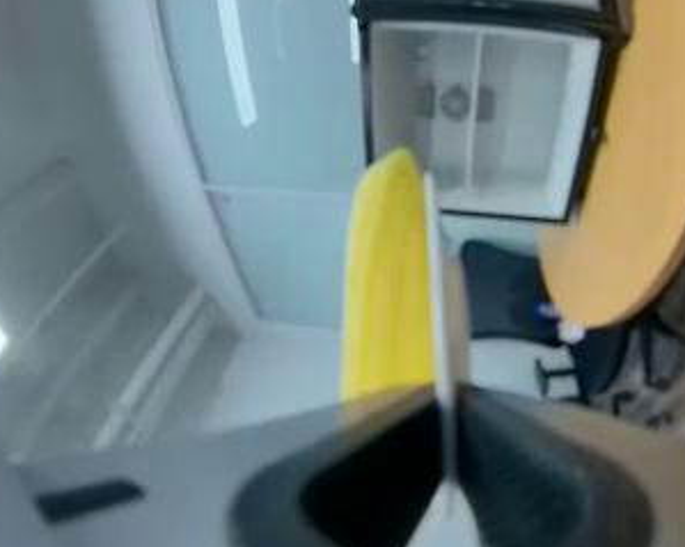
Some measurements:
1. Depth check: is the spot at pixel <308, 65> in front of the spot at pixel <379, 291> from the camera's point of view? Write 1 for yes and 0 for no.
0
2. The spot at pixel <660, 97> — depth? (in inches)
11.3
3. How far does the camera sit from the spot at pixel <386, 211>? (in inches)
5.4
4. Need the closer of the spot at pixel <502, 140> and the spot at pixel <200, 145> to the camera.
spot at pixel <502, 140>
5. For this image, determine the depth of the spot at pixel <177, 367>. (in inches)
88.1
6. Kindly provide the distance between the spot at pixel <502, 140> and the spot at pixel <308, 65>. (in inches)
34.2
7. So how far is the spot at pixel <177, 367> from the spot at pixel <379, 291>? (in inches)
95.8
